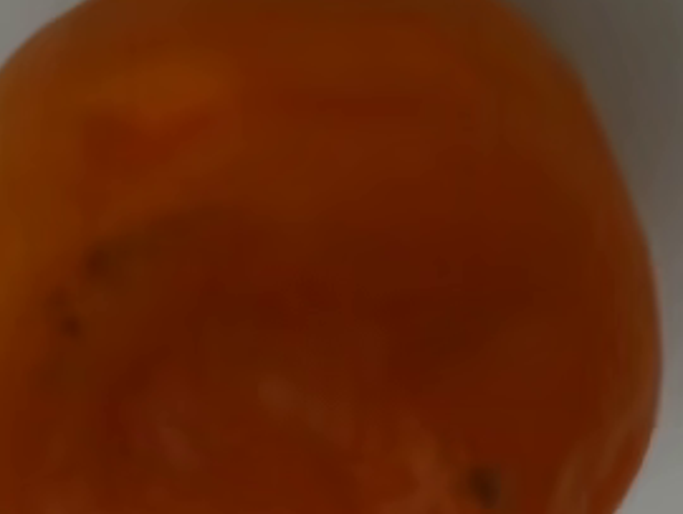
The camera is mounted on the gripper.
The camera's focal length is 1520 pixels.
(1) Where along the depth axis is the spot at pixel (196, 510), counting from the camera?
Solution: 124 mm or so.
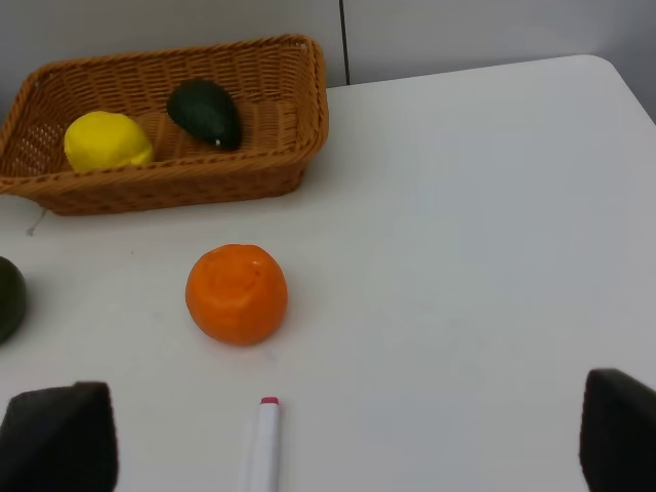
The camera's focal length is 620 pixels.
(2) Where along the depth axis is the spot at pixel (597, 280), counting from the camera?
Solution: 460 mm or so.
